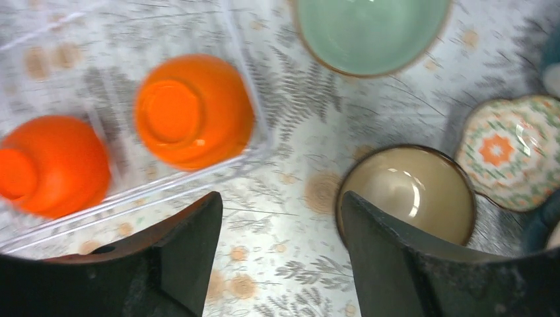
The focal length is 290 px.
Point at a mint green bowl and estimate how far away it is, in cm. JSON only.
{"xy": [366, 36], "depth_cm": 26.5}
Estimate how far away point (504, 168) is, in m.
0.252
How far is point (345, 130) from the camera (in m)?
0.291
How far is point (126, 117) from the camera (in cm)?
32.3
